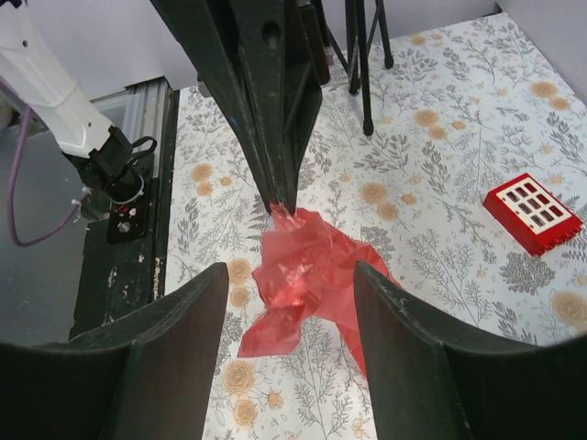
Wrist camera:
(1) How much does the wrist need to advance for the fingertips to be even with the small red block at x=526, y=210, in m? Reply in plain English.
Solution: Along where the gripper points, the separation between its tips and the small red block at x=526, y=210 is 0.233 m.
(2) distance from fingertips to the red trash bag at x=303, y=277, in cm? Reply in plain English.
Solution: The gap between the jaw tips and the red trash bag at x=303, y=277 is about 0.9 cm.
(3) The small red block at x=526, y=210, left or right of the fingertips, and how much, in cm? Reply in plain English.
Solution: Measured left/right from the fingertips, the small red block at x=526, y=210 sits 30.4 cm to the right.
